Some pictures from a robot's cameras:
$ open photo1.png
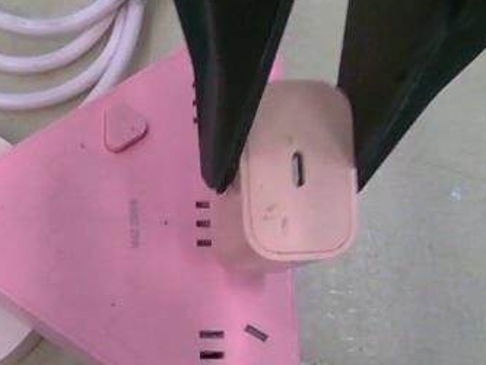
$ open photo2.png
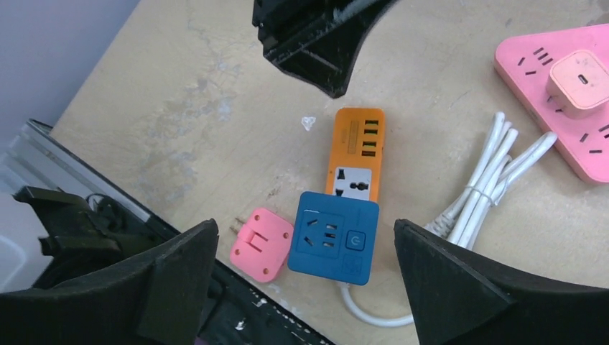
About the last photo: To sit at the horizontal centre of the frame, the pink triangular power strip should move left.
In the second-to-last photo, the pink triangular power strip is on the left.
